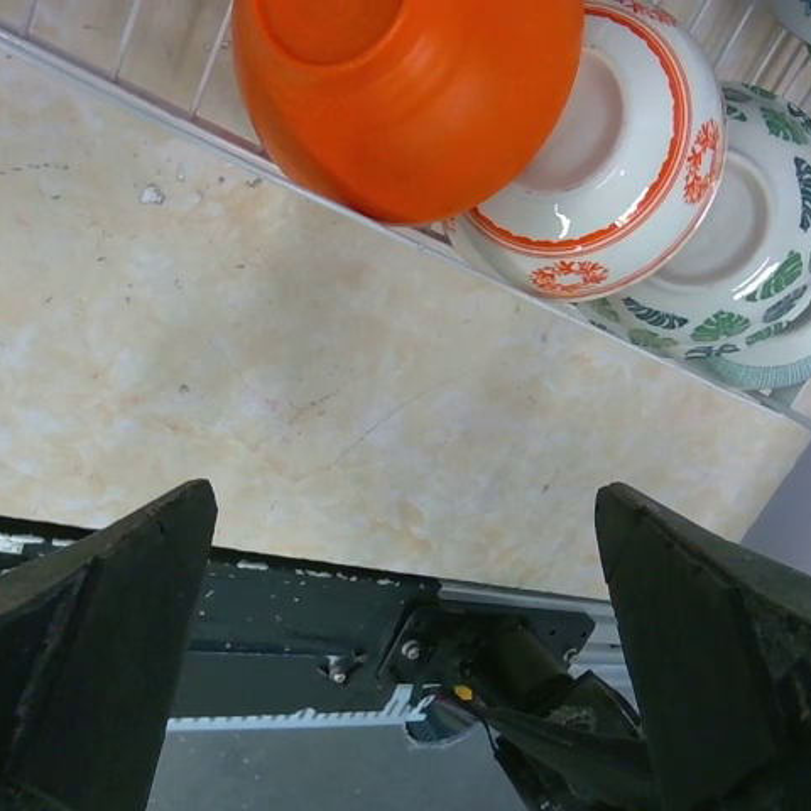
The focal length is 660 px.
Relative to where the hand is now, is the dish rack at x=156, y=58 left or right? left
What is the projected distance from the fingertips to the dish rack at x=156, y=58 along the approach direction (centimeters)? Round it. 18
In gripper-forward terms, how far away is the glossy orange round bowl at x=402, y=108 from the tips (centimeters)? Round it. 9
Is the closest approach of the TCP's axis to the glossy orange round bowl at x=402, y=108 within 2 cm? nope
